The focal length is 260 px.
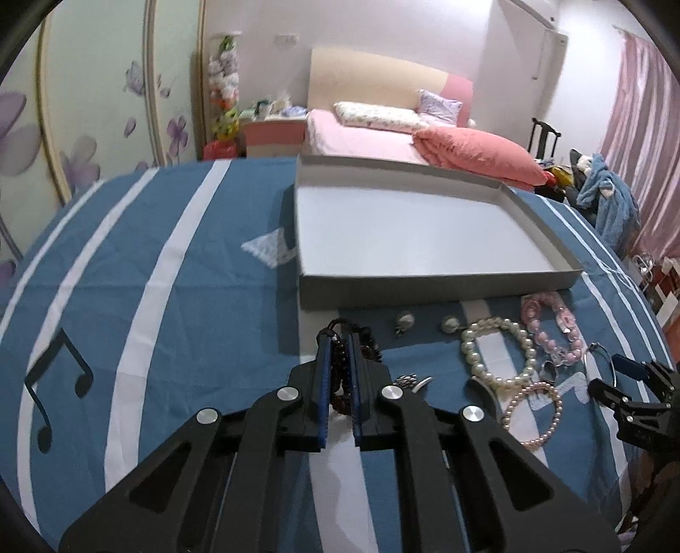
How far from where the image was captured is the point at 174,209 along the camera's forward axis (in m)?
0.24

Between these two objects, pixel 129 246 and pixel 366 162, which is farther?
pixel 366 162

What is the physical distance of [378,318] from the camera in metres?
0.18

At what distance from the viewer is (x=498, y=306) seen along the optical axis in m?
0.20

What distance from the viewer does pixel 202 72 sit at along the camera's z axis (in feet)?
4.35

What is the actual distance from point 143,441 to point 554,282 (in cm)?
36.5

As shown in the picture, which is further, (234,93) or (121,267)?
(234,93)

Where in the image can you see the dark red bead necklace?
(340, 374)

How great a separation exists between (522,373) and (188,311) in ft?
0.81

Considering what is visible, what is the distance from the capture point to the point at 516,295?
20.9 cm

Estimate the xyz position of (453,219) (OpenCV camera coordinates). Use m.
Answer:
(0.136, -0.068, 0.288)

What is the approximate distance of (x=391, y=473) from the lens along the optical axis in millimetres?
108

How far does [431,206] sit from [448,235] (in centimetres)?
5.6

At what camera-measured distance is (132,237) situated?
20.8 centimetres

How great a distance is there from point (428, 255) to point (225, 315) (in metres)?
0.18

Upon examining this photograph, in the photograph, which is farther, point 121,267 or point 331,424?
point 121,267

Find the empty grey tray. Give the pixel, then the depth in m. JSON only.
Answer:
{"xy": [425, 281], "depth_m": 0.166}

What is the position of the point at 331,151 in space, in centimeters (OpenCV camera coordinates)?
(-3.8, -61.4, 118.9)

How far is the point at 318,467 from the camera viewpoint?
0.355 ft
